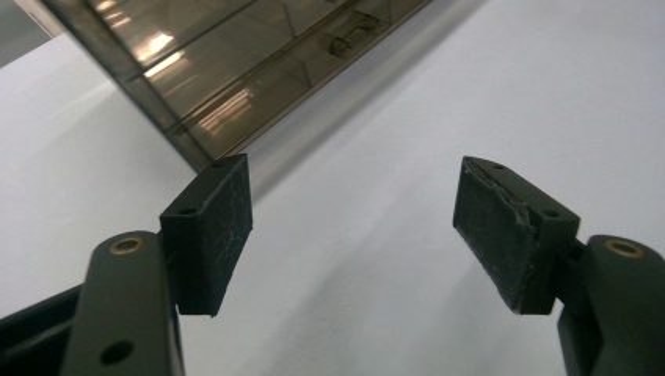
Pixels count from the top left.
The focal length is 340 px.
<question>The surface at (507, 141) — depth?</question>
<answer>6.5 in</answer>
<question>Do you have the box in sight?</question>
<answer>Yes</answer>
